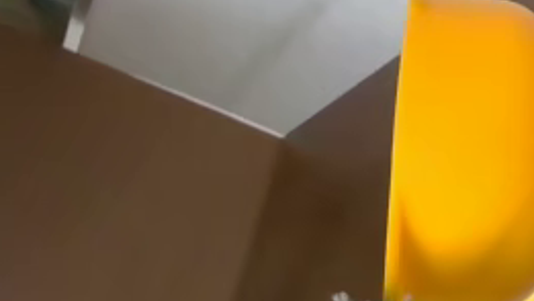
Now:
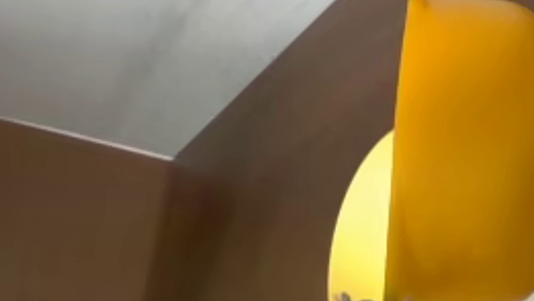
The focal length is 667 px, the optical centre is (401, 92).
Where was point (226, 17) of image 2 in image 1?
[365, 7]
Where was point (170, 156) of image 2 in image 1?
[282, 134]
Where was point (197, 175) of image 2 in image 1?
[305, 155]
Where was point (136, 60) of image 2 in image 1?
[272, 38]
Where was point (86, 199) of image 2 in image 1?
[205, 163]
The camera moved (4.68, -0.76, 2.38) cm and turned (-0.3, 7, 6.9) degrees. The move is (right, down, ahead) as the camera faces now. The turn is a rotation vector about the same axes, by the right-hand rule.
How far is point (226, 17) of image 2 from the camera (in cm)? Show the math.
Same point in image 1: (365, 7)
Lens distortion: small
With the camera's turn undone = (365, 7) rotated by (0.3, -7, -6.9) degrees = (272, 12)
Parallax in x = 272 - 226 = 46 px
Pixels from centre = 272 - 401 = -129 px
Depth = (focal length · move right - pixels from centre · move ahead) / parallax = (667 · 4.68 - (-129) · 2.38) / 46 = (3121.56 - (-307.02)) / 46 = 3428.58 / 46 = 74.5 cm
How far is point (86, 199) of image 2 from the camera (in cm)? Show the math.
Same point in image 1: (205, 163)
Lens distortion: small
With the camera's turn undone = (205, 163) rotated by (0.3, -7, -6.9) degrees = (123, 192)
Parallax in x = 123 - 86 = 37 px
Pixels from centre = 123 - 401 = -278 px
Depth = (focal length · move right - pixels from centre · move ahead) / parallax = (667 · 4.68 - (-278) · 2.38) / 37 = (3121.56 - (-661.64)) / 37 = 3783.2 / 37 = 102.2 cm
